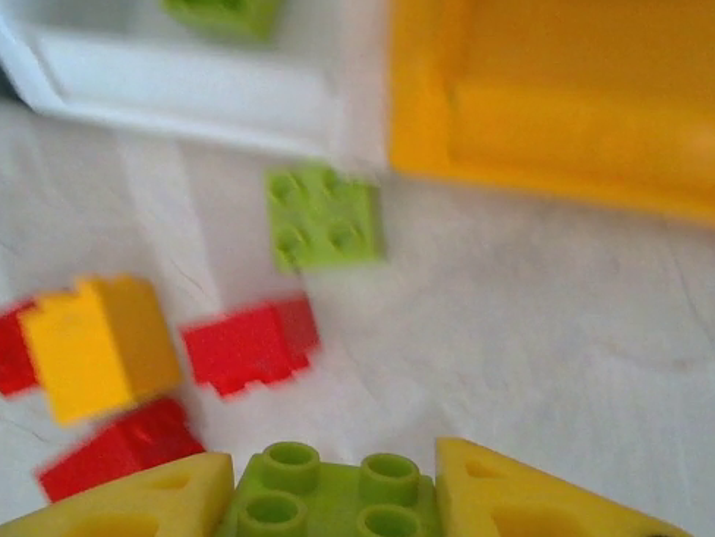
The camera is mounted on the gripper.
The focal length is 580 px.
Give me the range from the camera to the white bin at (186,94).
15.7 cm.
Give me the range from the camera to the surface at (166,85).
15.8 cm.
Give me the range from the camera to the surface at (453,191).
18.0 cm.
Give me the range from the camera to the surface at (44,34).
15.9 cm.
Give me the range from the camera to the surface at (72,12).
17.4 cm.
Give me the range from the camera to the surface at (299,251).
17.1 cm.
